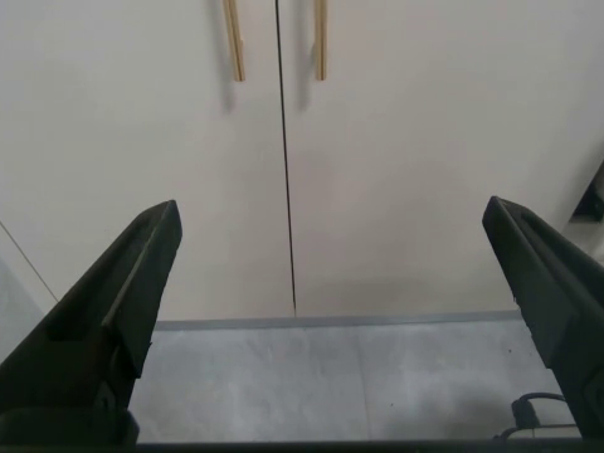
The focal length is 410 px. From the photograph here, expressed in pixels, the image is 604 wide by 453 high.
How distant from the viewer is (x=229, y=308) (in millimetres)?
642

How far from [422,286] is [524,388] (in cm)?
28.4

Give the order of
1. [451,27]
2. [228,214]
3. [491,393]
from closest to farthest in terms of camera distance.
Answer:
[451,27] < [228,214] < [491,393]

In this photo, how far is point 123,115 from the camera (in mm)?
419

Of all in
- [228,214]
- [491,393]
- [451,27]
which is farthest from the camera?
[491,393]

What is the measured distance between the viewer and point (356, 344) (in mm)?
739

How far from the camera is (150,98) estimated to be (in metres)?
0.41

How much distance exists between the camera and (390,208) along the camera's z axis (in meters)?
0.51

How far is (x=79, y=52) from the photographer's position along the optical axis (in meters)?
0.38

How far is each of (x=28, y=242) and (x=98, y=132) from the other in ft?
0.72

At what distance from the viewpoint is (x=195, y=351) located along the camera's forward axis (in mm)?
733

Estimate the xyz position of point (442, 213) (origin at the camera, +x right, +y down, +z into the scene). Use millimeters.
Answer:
(178, -17, 520)

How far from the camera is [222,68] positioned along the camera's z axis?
1.268ft

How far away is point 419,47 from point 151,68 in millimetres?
249

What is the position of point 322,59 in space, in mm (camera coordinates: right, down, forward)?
(19, -152, 377)

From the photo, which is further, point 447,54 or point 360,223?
point 360,223

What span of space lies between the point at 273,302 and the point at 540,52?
46.1 cm

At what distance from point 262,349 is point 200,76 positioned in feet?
1.64

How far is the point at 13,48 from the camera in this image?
0.38 meters

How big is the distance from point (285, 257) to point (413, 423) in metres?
0.36

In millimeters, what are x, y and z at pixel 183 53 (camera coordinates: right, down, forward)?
(-108, -158, 377)

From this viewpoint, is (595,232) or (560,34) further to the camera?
(595,232)

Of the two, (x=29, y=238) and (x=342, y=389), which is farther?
(x=342, y=389)
